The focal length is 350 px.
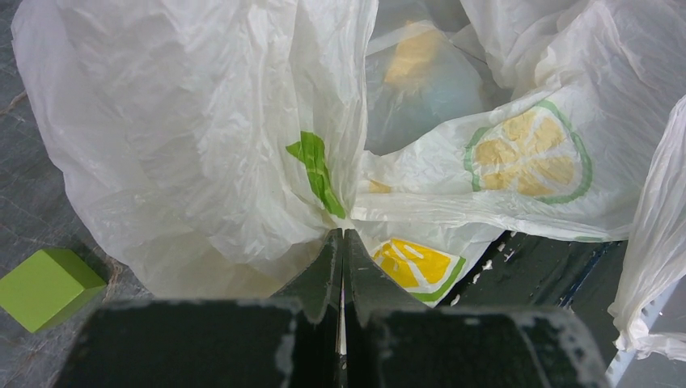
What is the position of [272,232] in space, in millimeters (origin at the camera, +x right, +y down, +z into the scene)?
(-24, 11, 108)

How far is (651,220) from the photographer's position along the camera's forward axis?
0.473 feet

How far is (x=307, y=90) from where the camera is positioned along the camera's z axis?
117 millimetres

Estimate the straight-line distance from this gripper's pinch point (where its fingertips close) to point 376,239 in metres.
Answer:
0.025

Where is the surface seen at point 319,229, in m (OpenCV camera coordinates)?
(-0.011, 0.013, 0.133)

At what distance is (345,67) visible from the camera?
11.7cm

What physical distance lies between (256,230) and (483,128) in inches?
4.89

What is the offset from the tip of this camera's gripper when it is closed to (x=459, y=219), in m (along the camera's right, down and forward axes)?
(0.053, -0.007, 0.012)

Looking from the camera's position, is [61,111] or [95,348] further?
[61,111]

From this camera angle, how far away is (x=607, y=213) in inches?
6.20

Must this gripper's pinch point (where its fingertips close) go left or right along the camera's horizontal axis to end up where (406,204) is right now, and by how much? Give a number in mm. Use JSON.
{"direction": "right", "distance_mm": 29}

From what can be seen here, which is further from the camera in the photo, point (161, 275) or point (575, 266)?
point (575, 266)

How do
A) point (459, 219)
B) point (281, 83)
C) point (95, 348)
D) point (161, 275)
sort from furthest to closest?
1. point (459, 219)
2. point (161, 275)
3. point (281, 83)
4. point (95, 348)

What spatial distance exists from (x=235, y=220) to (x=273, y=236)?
0.017 meters

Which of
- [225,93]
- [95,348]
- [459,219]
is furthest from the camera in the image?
[459,219]

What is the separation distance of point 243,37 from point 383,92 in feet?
0.524

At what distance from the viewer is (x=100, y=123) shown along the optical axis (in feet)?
0.381

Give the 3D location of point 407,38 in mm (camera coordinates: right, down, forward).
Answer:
(39, -104, 230)

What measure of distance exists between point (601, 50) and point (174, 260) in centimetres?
22.1

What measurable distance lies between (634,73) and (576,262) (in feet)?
0.444

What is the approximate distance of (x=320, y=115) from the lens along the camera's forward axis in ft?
0.406

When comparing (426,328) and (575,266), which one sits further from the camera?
(575,266)

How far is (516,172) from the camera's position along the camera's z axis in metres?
0.172

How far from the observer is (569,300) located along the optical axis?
0.244 meters

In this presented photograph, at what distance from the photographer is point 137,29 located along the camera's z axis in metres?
0.068

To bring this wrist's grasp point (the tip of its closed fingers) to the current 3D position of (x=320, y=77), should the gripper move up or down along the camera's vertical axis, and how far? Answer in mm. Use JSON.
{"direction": "up", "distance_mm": 57}

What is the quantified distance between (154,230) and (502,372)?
12.4 centimetres
